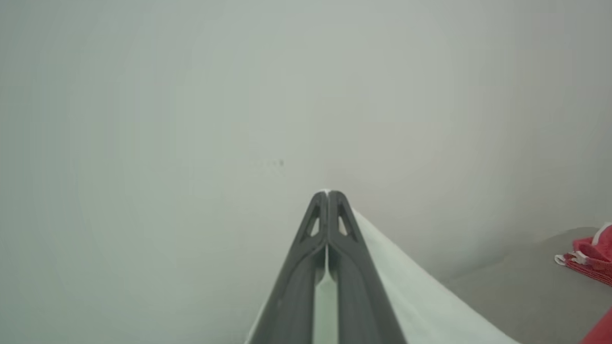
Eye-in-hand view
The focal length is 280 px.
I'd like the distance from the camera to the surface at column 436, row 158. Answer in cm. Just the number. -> 54.2
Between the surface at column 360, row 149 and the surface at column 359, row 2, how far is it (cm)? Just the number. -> 23.5
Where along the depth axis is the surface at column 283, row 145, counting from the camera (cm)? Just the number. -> 45.0
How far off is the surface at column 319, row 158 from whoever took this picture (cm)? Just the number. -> 47.3
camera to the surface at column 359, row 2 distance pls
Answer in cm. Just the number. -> 42.5
